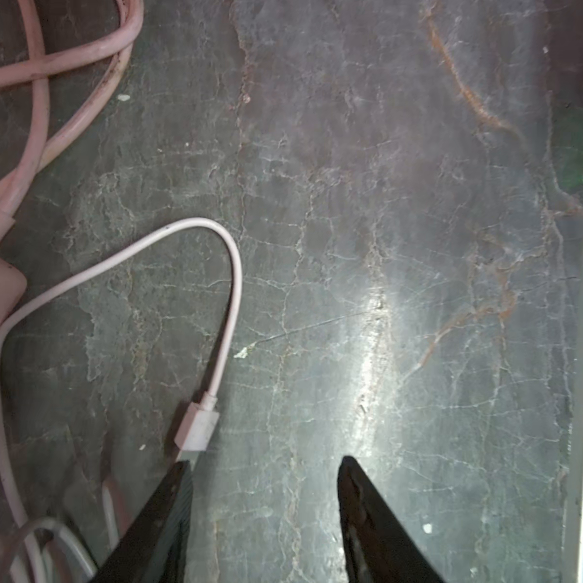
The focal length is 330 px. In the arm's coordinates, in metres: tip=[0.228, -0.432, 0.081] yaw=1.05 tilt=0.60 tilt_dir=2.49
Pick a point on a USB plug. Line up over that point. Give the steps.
USB plug: at (197, 427)
Spot straight below the gripper: (252, 416)
Error right in the image ≈ -0.027 m
Error up in the image ≈ -0.004 m
Image right, in the arm's axes = (cos(yaw), sin(yaw)) = (cos(1.05), sin(1.05)) = (0.498, 0.867)
Image up, in the arm's axes = (-sin(yaw), cos(yaw)) = (-0.867, 0.498)
Move = error right × image right + error up × image up = -0.027 × (0.498, 0.867) + (-0.004) × (-0.867, 0.498) = (-0.010, -0.025) m
New position = tip + move = (0.228, -0.432) + (-0.010, -0.025) = (0.218, -0.457) m
Length of the move = √((-0.010)² + (-0.025)²) = 0.027 m
Lined up already (within 0.02 m)? 0.027 ≥ 0.02, so no
